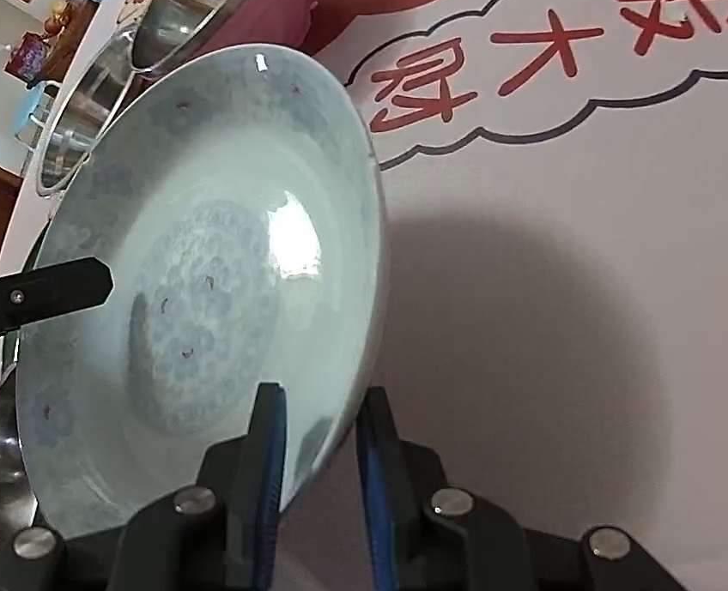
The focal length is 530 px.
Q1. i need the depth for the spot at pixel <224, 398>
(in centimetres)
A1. The depth is 15 centimetres.

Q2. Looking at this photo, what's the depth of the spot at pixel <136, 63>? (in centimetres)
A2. Close to 26 centimetres.

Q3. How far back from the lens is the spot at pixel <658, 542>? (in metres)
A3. 0.12 metres from the camera.

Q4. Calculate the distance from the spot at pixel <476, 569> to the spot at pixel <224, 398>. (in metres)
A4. Close to 0.11 metres.

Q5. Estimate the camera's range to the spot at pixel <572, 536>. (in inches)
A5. Maybe 5 inches.

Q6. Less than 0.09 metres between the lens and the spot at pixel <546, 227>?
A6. no

